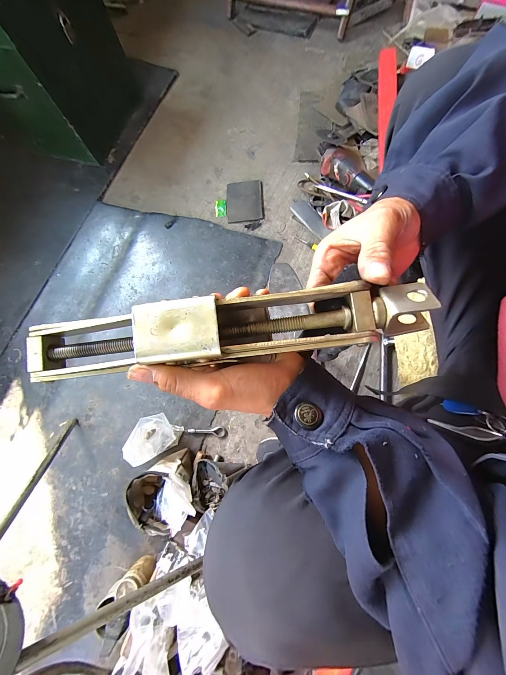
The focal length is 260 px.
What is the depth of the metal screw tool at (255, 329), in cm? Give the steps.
Opposite edges: (25, 353), (438, 303)
Actual size across the view ≈ 30.8 cm
Apparent size = √((438 - 25)² + (353 - 303)²) = 416 px
Depth = focal length · actual size / apparent size = 260 · 30.8 / 416 = 19.2 cm
